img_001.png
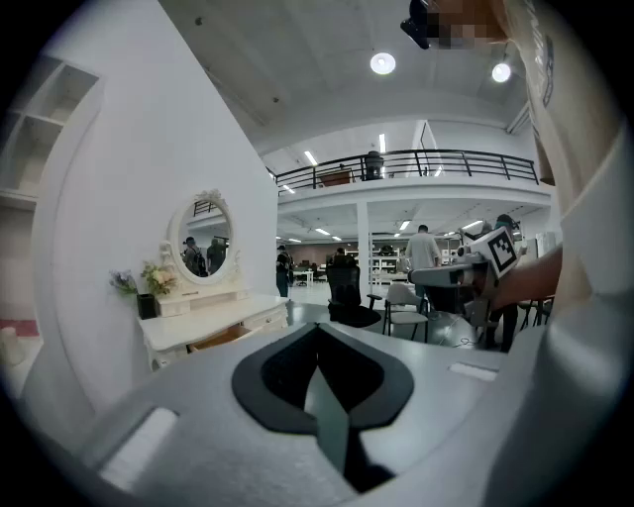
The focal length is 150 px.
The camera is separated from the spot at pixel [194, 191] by eighty-six centimetres.
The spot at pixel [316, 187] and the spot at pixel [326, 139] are two hundred thirty-two centimetres apart.
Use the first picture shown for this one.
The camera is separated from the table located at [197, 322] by sixty-four centimetres.
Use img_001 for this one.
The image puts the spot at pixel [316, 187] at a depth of three hundred ninety-seven centimetres.
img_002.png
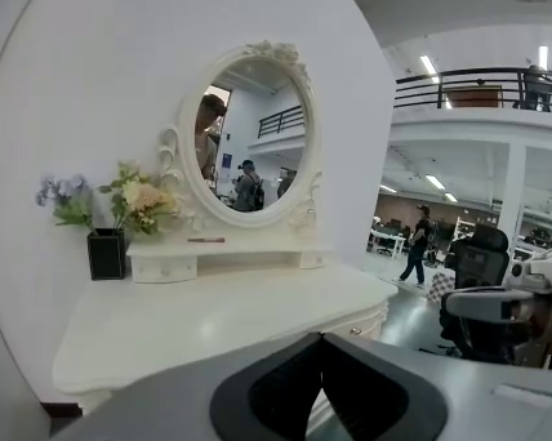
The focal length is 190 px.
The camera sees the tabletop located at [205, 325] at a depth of thirty-eight centimetres.
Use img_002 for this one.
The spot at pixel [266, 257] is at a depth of seventy-eight centimetres.
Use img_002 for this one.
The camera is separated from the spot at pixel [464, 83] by one hundred eighty-six centimetres.
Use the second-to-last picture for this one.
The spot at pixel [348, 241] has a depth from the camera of five hundred ninety-eight centimetres.
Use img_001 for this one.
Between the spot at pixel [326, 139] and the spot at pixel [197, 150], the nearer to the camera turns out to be the spot at pixel [197, 150].
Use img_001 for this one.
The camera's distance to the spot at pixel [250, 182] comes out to one hundred forty-four centimetres.
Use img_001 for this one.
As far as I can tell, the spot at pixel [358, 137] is four hundred thirty-nine centimetres from the camera.
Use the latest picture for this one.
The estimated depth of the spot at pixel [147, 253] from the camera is forty-seven centimetres.
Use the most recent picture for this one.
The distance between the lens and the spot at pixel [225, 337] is thirty-six centimetres.
